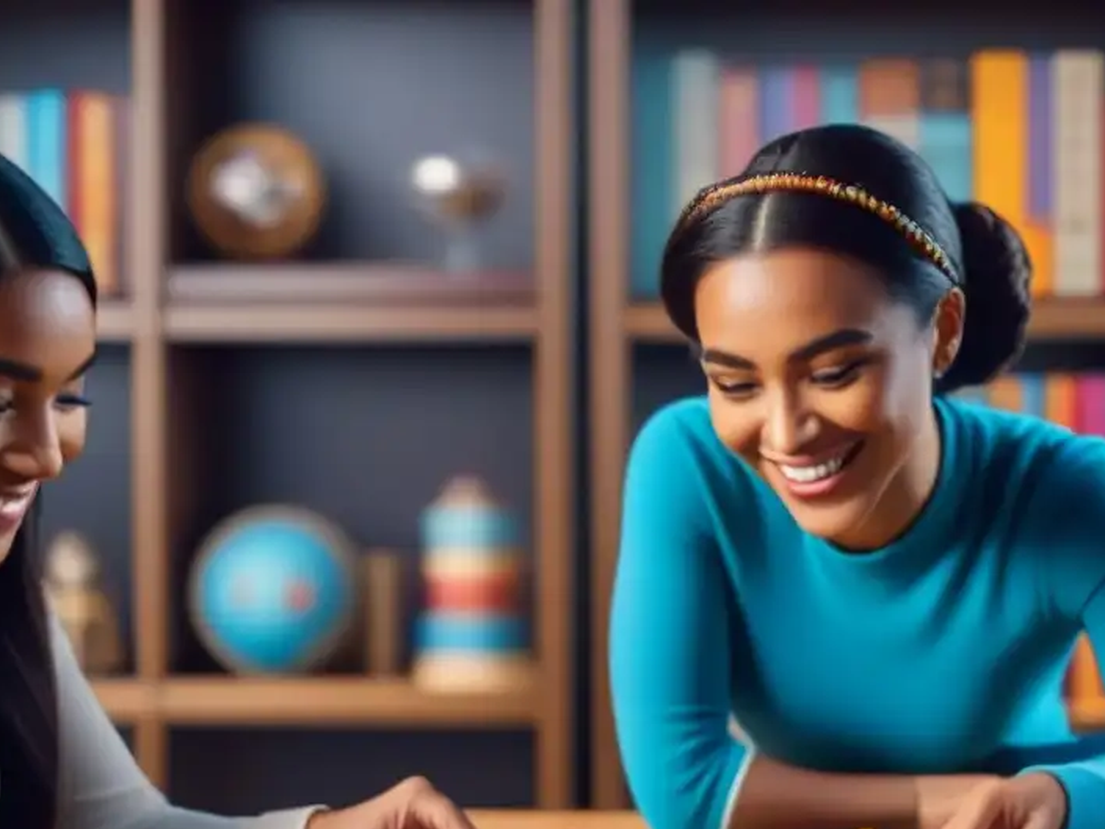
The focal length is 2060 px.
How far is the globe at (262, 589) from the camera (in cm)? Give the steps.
Endpoints: (186, 589), (356, 589)
True span ≈ 22.6 cm
Apparent span = 356 − 186 = 170 px
Distance from the camera = focal length × true span ÷ apparent span = 2060 × 22.6 ÷ 170 = 273.9 cm
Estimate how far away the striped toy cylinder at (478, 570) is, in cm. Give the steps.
Endpoints: (471, 476), (470, 692)
True span ≈ 28.9 cm
Apparent span = √((471 − 470)² + (692 − 476)²) = 216 px
Distance from the camera = focal length × true span ÷ apparent span = 2060 × 28.9 ÷ 216 = 275.6 cm
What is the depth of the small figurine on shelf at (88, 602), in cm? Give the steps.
Endpoints: (57, 534), (106, 675)
True span ≈ 20.2 cm
Apparent span = √((106 − 57)² + (675 − 534)²) = 149 px
Distance from the camera = focal length × true span ÷ apparent span = 2060 × 20.2 ÷ 149 = 279.3 cm
